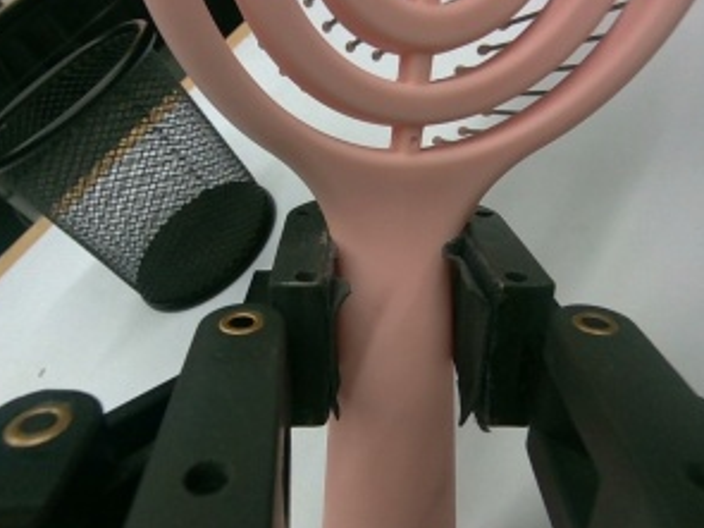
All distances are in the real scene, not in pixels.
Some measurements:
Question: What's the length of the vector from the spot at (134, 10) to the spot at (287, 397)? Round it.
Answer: 199 cm

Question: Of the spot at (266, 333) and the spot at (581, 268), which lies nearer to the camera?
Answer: The spot at (266, 333)

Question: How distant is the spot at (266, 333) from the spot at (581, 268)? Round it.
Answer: 12 cm

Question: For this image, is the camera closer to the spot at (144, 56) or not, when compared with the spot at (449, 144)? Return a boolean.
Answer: False

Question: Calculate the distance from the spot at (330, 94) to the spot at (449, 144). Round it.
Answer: 2 cm

